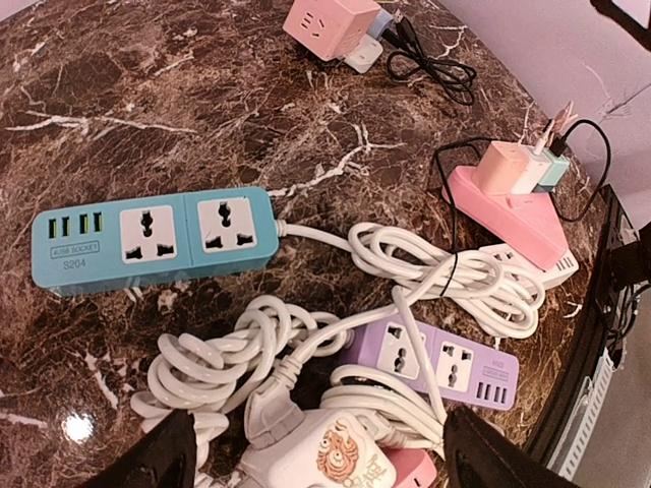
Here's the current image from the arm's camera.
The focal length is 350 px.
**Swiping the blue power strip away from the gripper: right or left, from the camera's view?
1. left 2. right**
1

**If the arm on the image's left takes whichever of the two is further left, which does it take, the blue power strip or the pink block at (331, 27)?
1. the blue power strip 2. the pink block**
1

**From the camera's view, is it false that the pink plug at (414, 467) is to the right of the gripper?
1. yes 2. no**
2

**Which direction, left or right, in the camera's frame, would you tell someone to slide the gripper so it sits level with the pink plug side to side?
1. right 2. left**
1

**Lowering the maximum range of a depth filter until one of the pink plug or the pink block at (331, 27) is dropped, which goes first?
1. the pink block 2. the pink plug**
1

